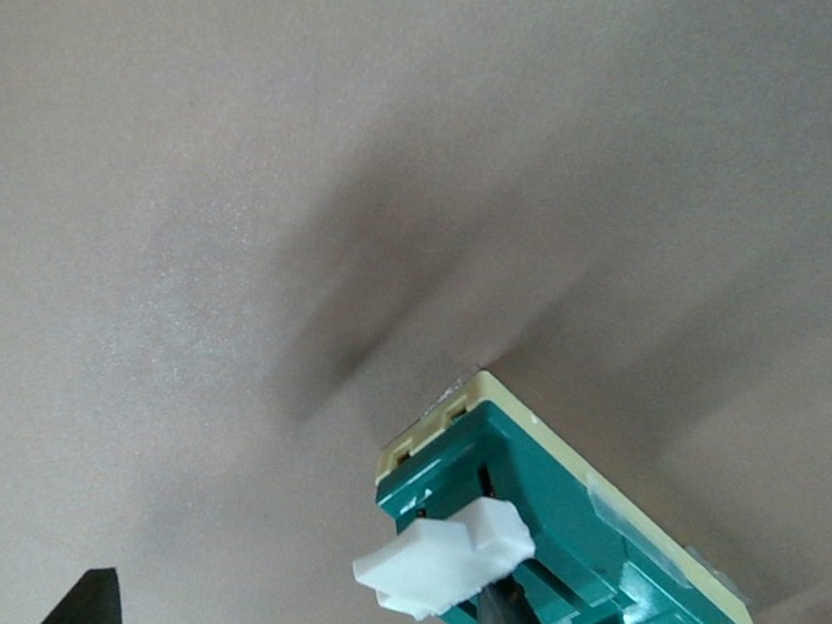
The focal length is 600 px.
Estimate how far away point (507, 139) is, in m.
0.141
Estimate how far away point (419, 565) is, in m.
0.136
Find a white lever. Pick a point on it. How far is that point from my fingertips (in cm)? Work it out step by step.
Where the fingertips would meet: pixel (298, 576), depth ≈ 16.4 cm
White lever: pixel (445, 557), depth ≈ 13.3 cm
Ahead = object depth - fingertip depth = 13.3 - 16.4 = -3.1 cm
Right of the fingertips ≈ 3.5 cm
Down from the fingertips ≈ -1.5 cm
Distance = √(ahead² + right² + down²) = √((-3.1)² + 3.5² + (-1.5)²) = 4.9 cm
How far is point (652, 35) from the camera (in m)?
0.127
